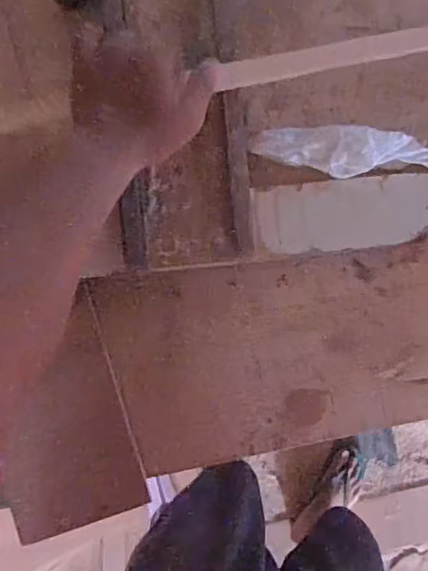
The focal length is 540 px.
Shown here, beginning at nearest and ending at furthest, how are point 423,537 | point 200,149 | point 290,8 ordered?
point 200,149 → point 290,8 → point 423,537

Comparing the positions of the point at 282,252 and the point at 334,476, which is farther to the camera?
the point at 334,476

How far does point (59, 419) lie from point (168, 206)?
23.3 cm

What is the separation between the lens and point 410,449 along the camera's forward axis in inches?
48.72

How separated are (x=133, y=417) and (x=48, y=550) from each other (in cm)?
88.0

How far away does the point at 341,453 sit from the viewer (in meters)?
1.230

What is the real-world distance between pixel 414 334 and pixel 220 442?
0.227 metres

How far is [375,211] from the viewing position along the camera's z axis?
1.758 feet

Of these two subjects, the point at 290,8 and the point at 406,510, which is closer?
the point at 290,8

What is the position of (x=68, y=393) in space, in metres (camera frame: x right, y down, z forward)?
(-0.136, 0.107, 0.562)

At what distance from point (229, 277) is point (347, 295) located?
4.80 inches

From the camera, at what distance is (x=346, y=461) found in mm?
1225

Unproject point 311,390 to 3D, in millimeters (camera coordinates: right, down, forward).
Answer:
(101, 110, 545)

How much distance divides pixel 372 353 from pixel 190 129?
0.283m

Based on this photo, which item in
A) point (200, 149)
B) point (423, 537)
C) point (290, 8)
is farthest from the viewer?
point (423, 537)

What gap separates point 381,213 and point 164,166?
0.217 meters

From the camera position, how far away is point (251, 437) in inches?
21.56

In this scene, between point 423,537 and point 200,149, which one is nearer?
point 200,149

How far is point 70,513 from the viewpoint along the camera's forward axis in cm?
54.6

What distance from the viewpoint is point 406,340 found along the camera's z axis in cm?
53.5

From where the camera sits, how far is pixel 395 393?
0.533 metres

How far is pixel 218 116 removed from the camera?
20.18 inches

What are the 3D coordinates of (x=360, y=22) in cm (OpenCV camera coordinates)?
(16.2, -28.8, 58.4)
